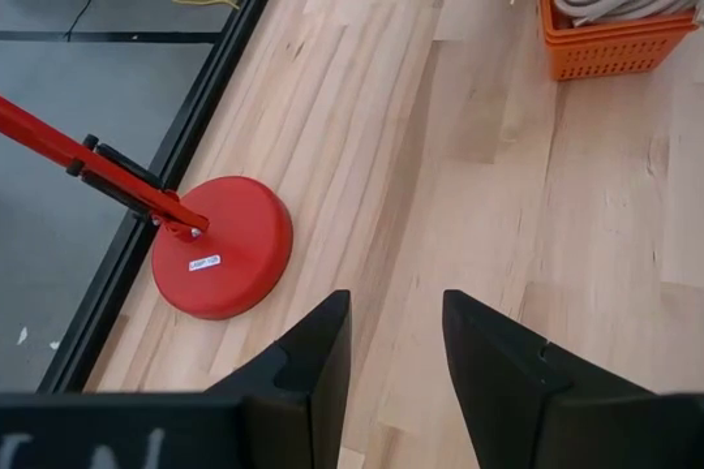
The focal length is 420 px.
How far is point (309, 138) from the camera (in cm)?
46.4
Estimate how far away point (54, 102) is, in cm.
218.7
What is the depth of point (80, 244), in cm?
172.7
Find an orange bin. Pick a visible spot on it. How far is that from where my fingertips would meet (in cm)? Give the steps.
Where the fingertips would meet: pixel (401, 312), depth: about 11.0 cm
Orange bin: pixel (617, 47), depth: about 35.6 cm
Ahead = object depth - fingertip depth = 35.6 - 11.0 = 24.6 cm
Right of the fingertips: about 20.7 cm
Down from the fingertips: about -18.2 cm
Straight-line distance = sqrt(ahead^2 + right^2 + down^2) = sqrt(24.6^2 + 20.7^2 + (-18.2)^2) = 36.9 cm
